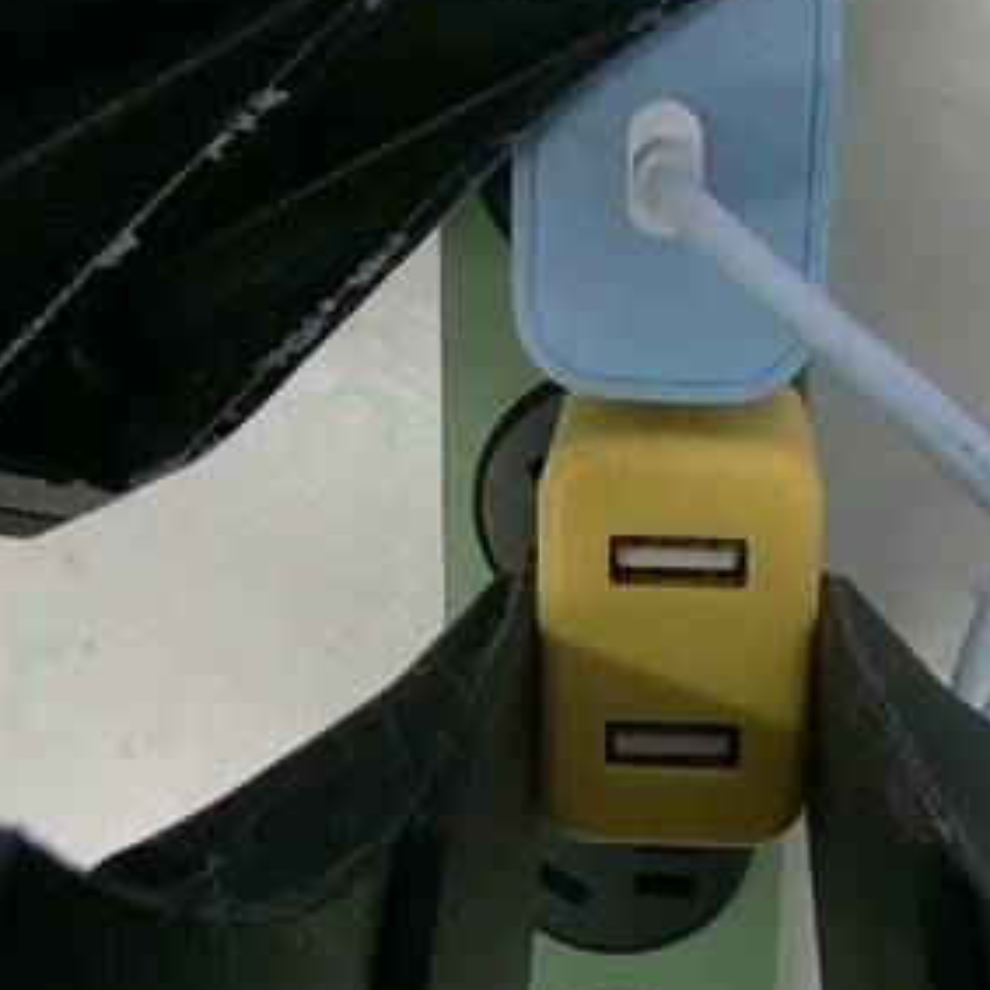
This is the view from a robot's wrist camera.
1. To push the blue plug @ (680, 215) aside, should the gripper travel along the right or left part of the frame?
right
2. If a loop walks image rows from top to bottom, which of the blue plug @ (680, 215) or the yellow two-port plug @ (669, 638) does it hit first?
the blue plug
